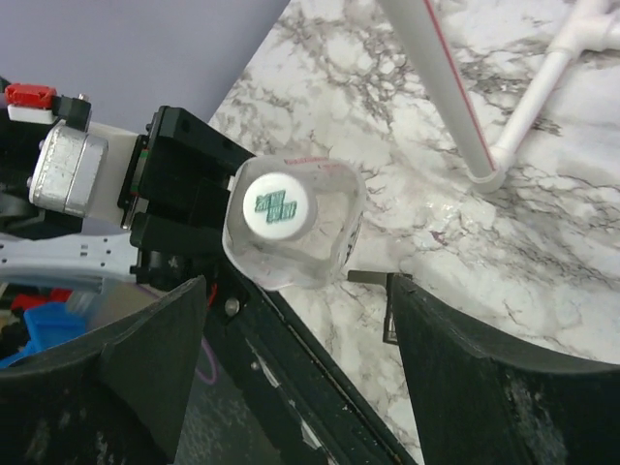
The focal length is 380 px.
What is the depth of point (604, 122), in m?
0.394
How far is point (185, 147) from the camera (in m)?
0.246
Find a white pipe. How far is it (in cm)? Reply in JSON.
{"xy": [414, 19], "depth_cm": 19.5}
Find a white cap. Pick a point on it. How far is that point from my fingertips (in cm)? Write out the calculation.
Where the fingertips would meet: at (298, 285), depth ≈ 14.9 cm
White cap: at (278, 203), depth ≈ 15.9 cm
Forward = object depth - fingertip depth = 15.9 - 14.9 = 1.0 cm
Right of the fingertips ≈ -0.9 cm
Down from the fingertips ≈ -3.3 cm
Distance = √(forward² + right² + down²) = √(1.0² + (-0.9)² + (-3.3)²) = 3.6 cm
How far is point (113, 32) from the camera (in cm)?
61.0
